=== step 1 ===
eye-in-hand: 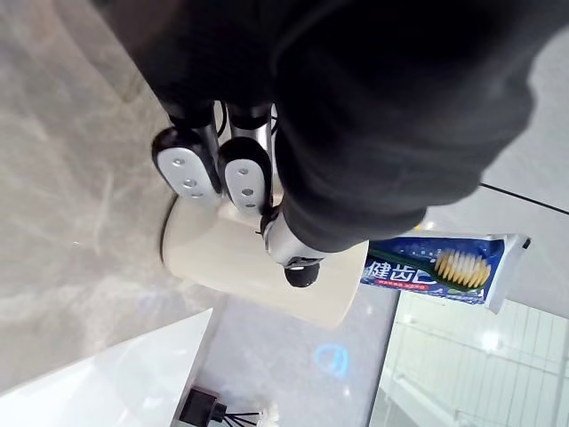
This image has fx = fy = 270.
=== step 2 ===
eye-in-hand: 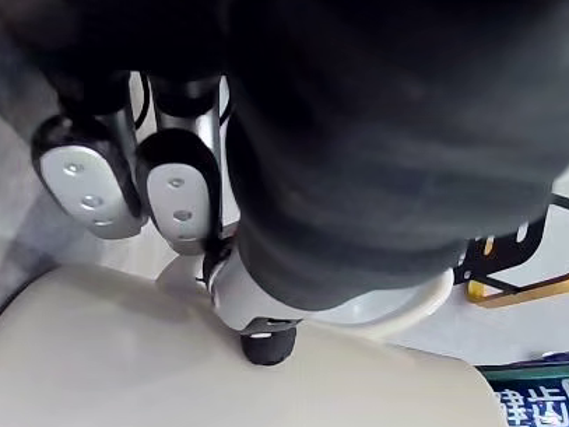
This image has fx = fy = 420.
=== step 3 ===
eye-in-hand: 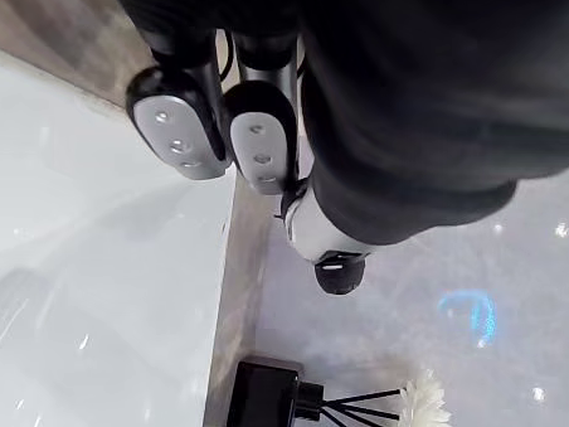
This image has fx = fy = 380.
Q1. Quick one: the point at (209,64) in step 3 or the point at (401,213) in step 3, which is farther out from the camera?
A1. Between the point at (401,213) in step 3 and the point at (209,64) in step 3, the more distant from the lens is the point at (209,64) in step 3.

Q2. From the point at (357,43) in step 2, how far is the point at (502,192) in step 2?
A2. The Euclidean distance from the point at (357,43) in step 2 to the point at (502,192) in step 2 measures 0.032 metres.

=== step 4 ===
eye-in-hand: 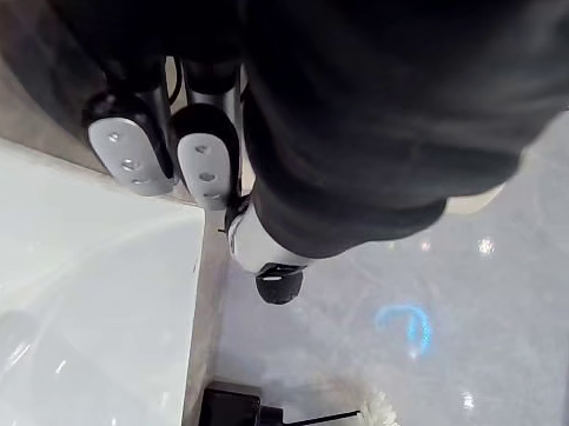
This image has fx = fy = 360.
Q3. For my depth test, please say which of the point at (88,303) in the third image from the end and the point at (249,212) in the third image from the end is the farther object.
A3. Of the point at (88,303) in the third image from the end and the point at (249,212) in the third image from the end, the one farther from the camera is the point at (88,303) in the third image from the end.

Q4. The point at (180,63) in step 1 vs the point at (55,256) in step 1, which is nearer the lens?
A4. Looking at the point at (180,63) in step 1 and the point at (55,256) in step 1, the camera sits closer to the point at (180,63) in step 1.

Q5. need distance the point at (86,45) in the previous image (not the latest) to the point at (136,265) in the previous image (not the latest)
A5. A straight line from the point at (86,45) in the previous image (not the latest) to the point at (136,265) in the previous image (not the latest) would be 0.098 metres long.

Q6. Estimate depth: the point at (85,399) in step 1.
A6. The distance from the camera to the point at (85,399) in step 1 is 0.177 metres.

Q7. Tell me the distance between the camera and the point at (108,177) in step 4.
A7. Along the camera's viewing axis, the point at (108,177) in step 4 is 0.139 metres out.

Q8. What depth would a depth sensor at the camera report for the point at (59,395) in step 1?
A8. The point at (59,395) in step 1 is at a depth of 0.152 metres.

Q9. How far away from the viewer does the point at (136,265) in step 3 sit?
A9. The image puts the point at (136,265) in step 3 at a depth of 0.194 metres.

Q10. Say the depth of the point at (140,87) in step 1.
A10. The point at (140,87) in step 1 is at a depth of 0.131 metres.

